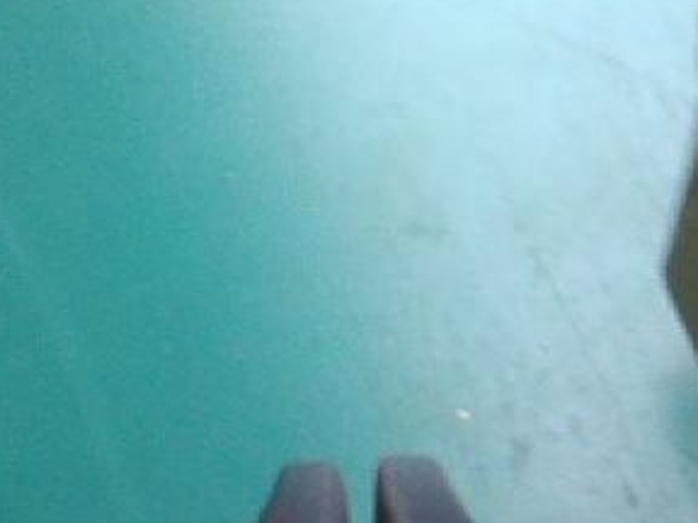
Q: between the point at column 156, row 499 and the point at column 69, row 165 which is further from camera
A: The point at column 69, row 165
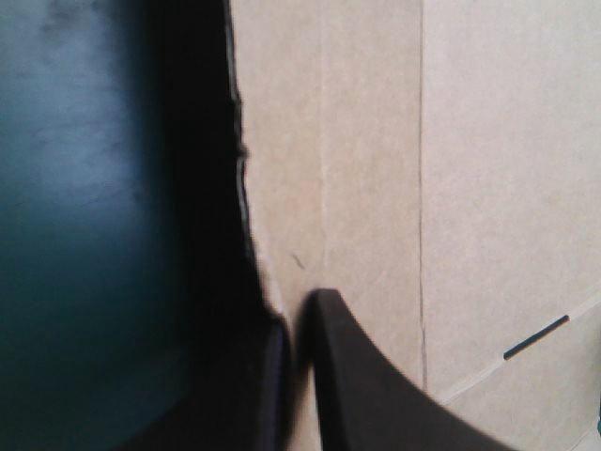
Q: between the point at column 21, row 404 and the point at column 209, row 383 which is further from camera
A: The point at column 21, row 404
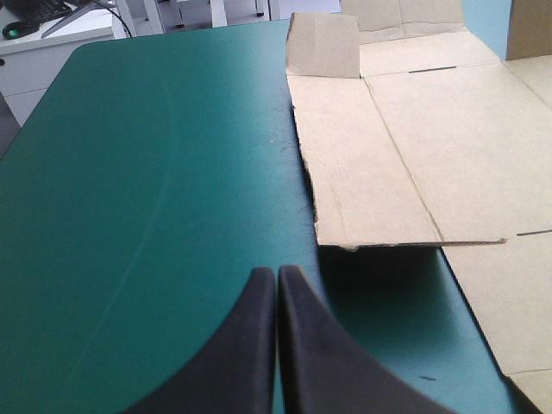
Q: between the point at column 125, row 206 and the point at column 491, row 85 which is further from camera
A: The point at column 491, row 85
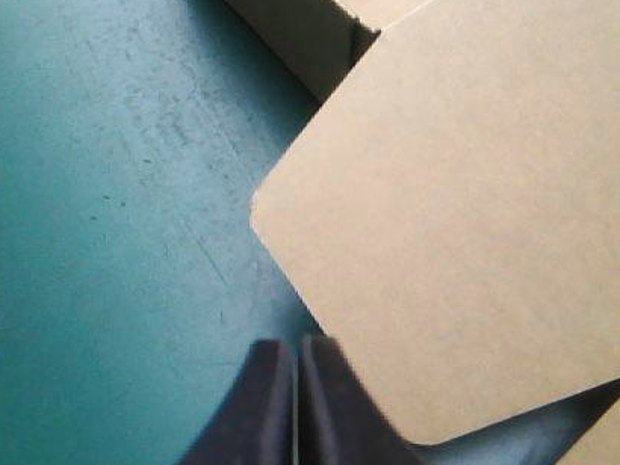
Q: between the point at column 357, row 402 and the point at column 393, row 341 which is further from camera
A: The point at column 393, row 341
